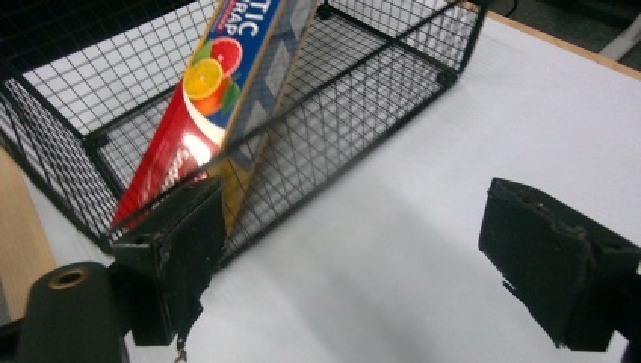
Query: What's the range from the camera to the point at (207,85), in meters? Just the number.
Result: 0.216
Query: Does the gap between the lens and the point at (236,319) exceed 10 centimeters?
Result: yes
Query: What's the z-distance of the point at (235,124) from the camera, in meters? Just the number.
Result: 0.208
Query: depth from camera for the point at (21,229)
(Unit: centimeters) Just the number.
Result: 27.6
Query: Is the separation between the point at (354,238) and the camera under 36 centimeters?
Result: yes
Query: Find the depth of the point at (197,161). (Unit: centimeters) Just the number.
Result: 20.1
